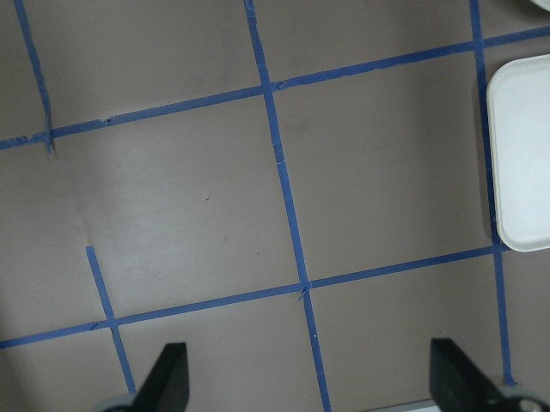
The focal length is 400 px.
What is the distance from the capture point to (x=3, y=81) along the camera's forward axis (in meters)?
0.439

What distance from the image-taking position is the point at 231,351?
1.674ft

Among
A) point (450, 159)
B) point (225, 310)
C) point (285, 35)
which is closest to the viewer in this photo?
point (285, 35)

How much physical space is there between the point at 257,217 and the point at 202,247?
0.250ft

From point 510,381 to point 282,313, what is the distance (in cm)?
31.7

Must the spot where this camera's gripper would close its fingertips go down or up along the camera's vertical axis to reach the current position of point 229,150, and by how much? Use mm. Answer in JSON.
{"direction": "up", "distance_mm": 121}

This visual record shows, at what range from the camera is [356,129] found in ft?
1.496

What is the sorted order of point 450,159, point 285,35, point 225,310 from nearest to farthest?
1. point 285,35
2. point 450,159
3. point 225,310

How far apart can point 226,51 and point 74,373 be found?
0.445 metres

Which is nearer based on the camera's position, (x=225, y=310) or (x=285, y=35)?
(x=285, y=35)

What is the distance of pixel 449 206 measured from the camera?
0.475 metres

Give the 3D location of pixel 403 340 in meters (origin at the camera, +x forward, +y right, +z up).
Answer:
(0.509, 0.161, -0.171)

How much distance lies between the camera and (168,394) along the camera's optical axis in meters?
0.121

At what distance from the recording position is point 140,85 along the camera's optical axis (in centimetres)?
44.3

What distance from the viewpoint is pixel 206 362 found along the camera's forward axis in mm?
513

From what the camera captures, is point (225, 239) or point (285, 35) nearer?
point (285, 35)

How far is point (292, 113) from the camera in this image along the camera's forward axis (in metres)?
0.452

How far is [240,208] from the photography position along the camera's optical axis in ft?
1.552

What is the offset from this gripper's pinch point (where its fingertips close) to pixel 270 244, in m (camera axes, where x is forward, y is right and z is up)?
(0.322, -0.020, 0.012)

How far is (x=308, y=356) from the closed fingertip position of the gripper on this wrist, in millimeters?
379

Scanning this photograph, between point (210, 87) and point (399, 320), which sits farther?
point (399, 320)

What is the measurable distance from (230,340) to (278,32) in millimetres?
372

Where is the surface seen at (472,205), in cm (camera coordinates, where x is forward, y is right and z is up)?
(47.5, 23.2, 0.1)

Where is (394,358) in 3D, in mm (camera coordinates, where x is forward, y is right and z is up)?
(514, 152, -196)

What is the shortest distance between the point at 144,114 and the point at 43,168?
13.5 centimetres

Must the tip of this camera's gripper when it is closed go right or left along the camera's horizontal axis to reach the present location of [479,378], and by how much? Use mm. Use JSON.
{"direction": "right", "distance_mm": 47}

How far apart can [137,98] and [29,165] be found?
14.8 cm
